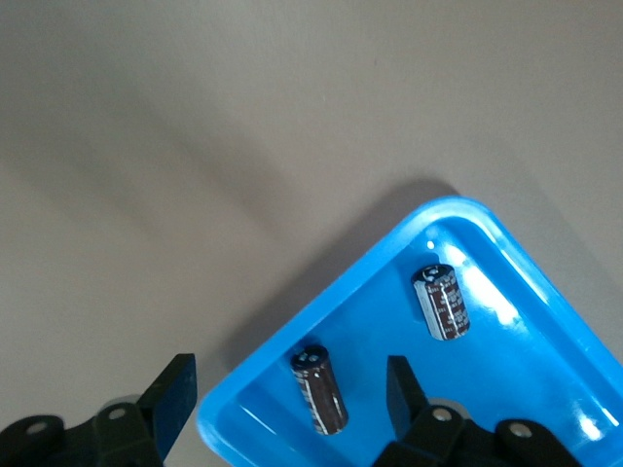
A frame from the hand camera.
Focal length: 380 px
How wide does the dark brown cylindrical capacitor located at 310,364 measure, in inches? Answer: Roughly 1.0 in.
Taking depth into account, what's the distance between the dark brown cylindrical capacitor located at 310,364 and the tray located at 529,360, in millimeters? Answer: Close to 174 mm.
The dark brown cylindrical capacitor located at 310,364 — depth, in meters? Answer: It's roughly 0.265 m from the lens.
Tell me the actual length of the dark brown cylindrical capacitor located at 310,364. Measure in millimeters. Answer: around 68 mm
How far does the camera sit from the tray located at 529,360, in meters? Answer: The depth is 0.293 m.
